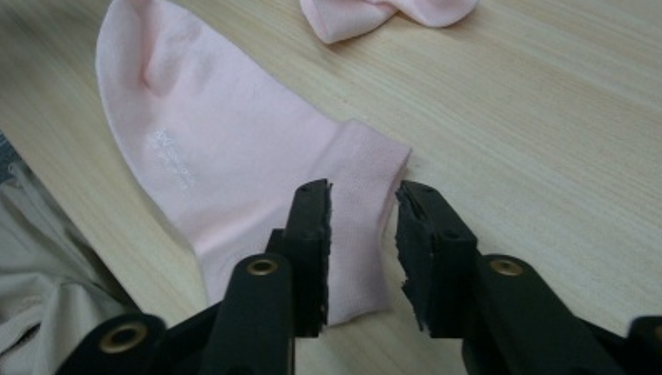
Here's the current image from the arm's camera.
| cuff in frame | yes |
